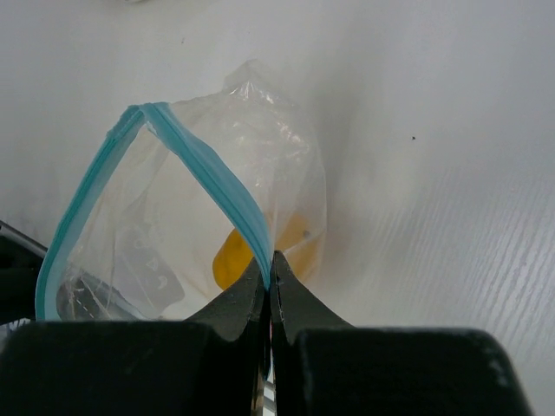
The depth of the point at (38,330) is 34 millimetres.
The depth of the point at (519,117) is 225 millimetres.
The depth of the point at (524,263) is 227 millimetres.
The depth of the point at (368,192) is 265 millimetres.
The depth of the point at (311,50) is 277 millimetres.
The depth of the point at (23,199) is 429 millimetres.
